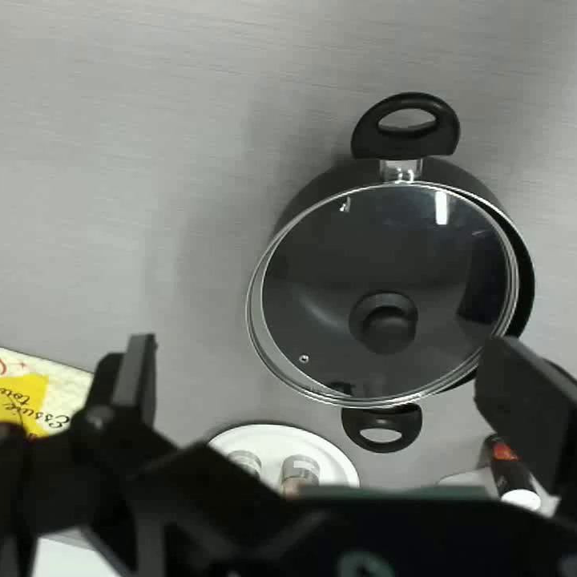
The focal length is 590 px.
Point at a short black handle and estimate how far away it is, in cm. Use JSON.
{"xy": [403, 145], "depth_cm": 47.2}
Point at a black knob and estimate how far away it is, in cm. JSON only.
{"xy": [389, 324], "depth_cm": 51.2}
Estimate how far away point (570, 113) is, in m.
0.538
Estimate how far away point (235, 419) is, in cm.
83.0
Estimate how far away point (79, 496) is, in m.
0.107
